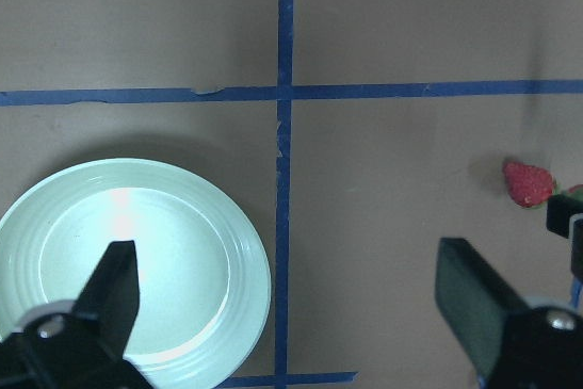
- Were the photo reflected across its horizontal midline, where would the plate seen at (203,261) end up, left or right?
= left
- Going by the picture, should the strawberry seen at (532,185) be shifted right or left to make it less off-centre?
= left
